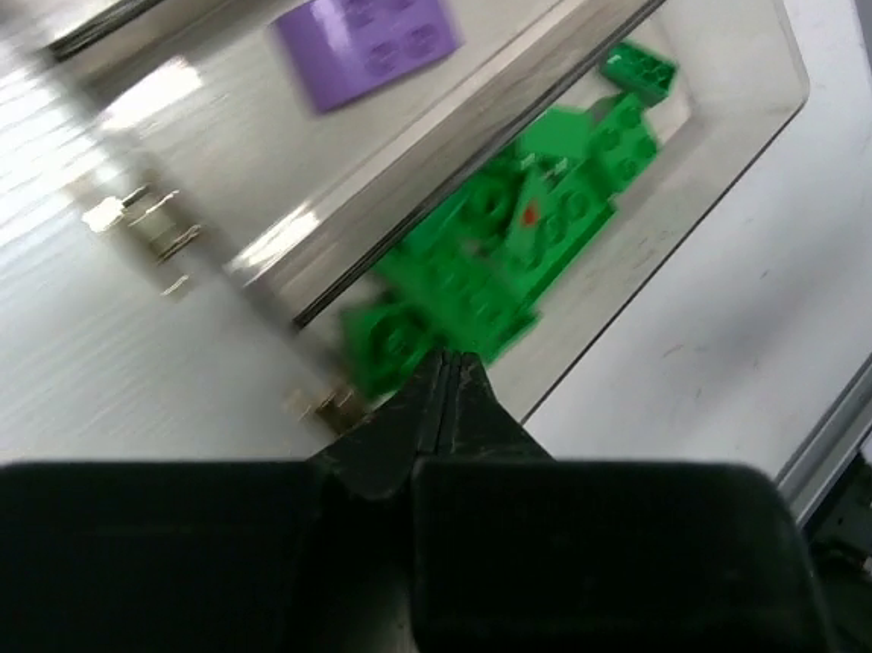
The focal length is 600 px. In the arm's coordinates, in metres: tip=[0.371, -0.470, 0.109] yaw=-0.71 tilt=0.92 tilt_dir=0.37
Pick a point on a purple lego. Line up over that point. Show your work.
Purple lego: at (359, 37)
Spot straight below the gripper: (351, 325)
Offset right in the image ≈ 0.000 m
Offset up in the image ≈ 0.096 m
Image right, in the arm's axes = (cos(yaw), sin(yaw)) = (cos(-0.71), sin(-0.71)) = (0.758, -0.652)
Image up, in the arm's axes = (-sin(yaw), cos(yaw)) = (0.652, 0.758)
Move = offset right × image right + offset up × image up = 0.000 × (0.758, -0.652) + 0.096 × (0.652, 0.758) = (0.063, 0.073) m
New position = tip + move = (0.371, -0.470) + (0.063, 0.073) = (0.434, -0.397) m
Length of the move = √(0.063² + 0.073²) = 0.096 m
Lined up before the move (within 0.02 m)? 0.096 ≥ 0.02, so no
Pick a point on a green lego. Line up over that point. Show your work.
Green lego: at (640, 72)
Spot straight below the gripper: (351, 325)
Offset right in the image ≈ 0.132 m
Offset up in the image ≈ 0.104 m
Image right, in the arm's axes = (cos(yaw), sin(yaw)) = (cos(-0.71), sin(-0.71)) = (0.758, -0.652)
Image up, in the arm's axes = (-sin(yaw), cos(yaw)) = (0.652, 0.758)
Move = offset right × image right + offset up × image up = 0.132 × (0.758, -0.652) + 0.104 × (0.652, 0.758) = (0.168, -0.007) m
New position = tip + move = (0.371, -0.470) + (0.168, -0.007) = (0.539, -0.477) m
Length of the move = √(0.168² + (-0.007)²) = 0.168 m
Lined up before the move (within 0.02 m)? 0.168 ≥ 0.02, so no
